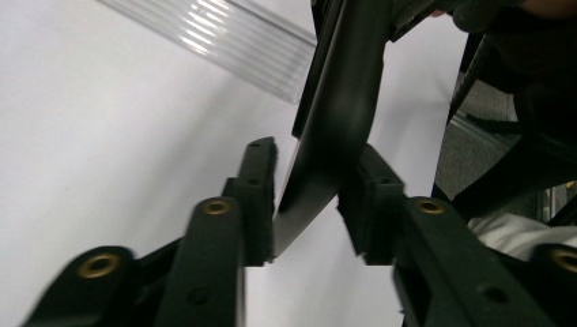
Let me know the depth of the spot at pixel 170,90. Report lengths in cm. Reply in plain English. Somewhere near 25.1 cm.
Need depth of the spot at pixel 252,121 from the camera. Report lengths in cm. Reply in plain English. I'd estimate 26.0 cm.
please estimate depth for the spot at pixel 55,192
Report lengths in cm. Reply in plain English. 20.0 cm from the camera.
